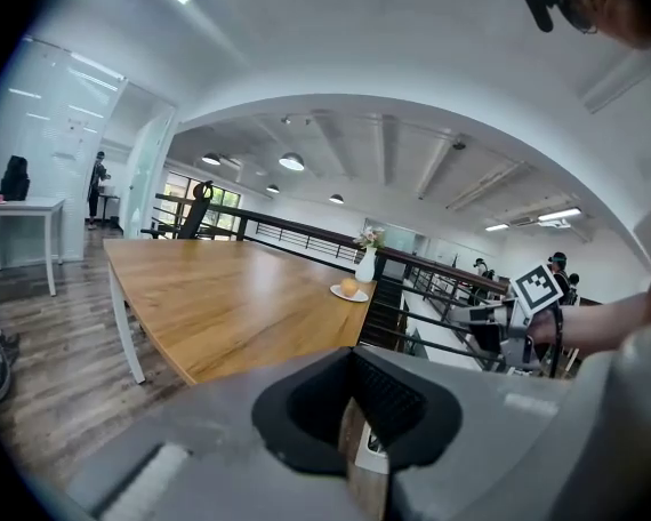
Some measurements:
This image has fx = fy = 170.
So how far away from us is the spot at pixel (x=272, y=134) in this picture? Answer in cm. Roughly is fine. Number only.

399

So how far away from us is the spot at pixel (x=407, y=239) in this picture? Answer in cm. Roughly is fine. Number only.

548

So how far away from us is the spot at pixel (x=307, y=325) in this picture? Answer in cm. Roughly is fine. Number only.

40

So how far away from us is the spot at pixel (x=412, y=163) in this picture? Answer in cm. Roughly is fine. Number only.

404

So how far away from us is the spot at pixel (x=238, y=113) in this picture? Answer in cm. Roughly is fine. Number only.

166

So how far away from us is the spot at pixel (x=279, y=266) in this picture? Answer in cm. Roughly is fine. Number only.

84

